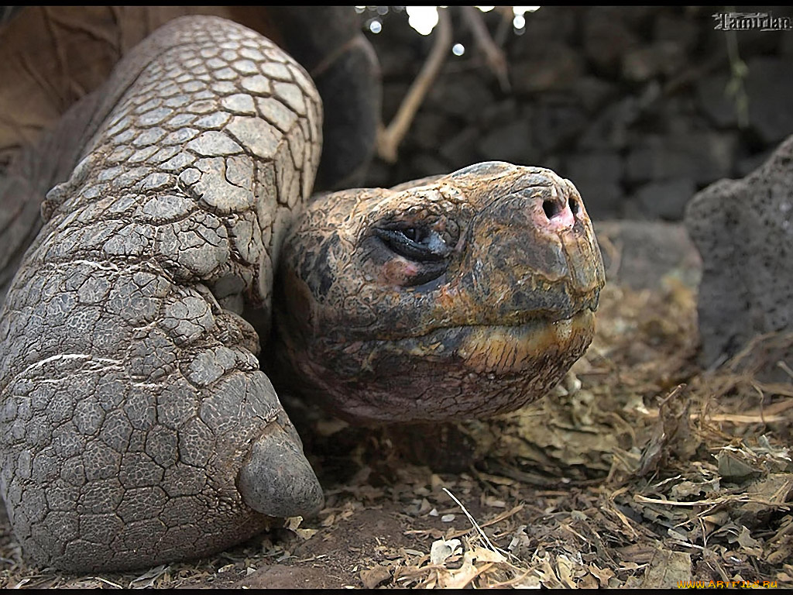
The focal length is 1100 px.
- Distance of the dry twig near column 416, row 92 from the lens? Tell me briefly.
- About 106.8 cm.
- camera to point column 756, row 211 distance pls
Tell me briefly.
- 48.5 cm, roughly.
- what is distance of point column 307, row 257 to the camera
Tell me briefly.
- It's roughly 35.7 cm from the lens.
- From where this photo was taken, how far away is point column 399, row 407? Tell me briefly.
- I'd estimate 35.1 cm.
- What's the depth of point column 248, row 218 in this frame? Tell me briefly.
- The depth is 35.1 cm.
